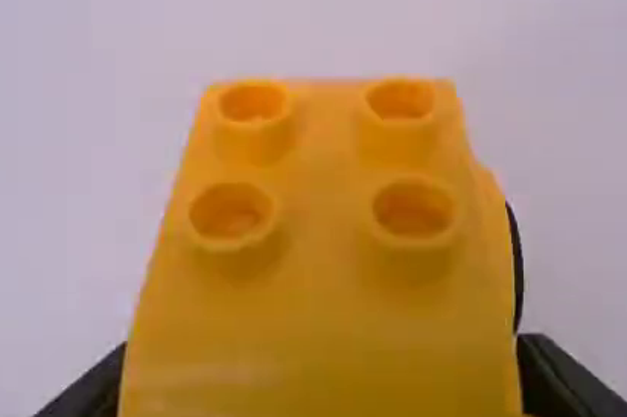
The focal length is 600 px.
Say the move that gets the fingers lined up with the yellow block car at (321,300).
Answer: 0.1 inches to the left, then 1.3 inches up
